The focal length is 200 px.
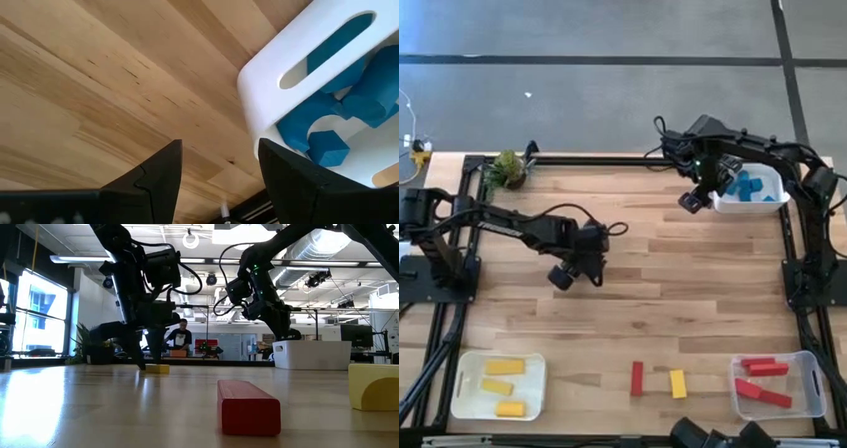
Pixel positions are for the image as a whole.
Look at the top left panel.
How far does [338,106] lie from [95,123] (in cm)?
22.7

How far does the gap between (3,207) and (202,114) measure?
0.18 metres

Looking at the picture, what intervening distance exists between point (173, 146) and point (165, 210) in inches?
1.16

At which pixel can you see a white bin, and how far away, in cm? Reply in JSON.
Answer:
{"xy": [268, 81], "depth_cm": 13.9}

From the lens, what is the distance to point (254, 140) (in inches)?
4.87

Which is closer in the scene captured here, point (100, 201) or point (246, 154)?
point (100, 201)

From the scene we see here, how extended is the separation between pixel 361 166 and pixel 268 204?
0.14 metres

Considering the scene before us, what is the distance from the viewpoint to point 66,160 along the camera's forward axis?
0.741ft

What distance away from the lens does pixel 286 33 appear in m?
0.16

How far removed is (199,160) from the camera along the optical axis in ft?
0.85

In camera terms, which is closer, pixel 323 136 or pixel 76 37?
pixel 76 37

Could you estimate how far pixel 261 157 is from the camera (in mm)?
100

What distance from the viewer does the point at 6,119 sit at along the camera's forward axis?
183 mm

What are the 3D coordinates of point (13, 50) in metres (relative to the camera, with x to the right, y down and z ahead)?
(-0.142, -0.047, 0.149)

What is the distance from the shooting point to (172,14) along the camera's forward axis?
0.15 m

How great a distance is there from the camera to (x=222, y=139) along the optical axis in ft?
0.79

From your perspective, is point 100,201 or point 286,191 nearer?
point 100,201

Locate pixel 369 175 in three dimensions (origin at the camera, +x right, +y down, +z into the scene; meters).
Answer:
(0.184, 0.070, 0.222)
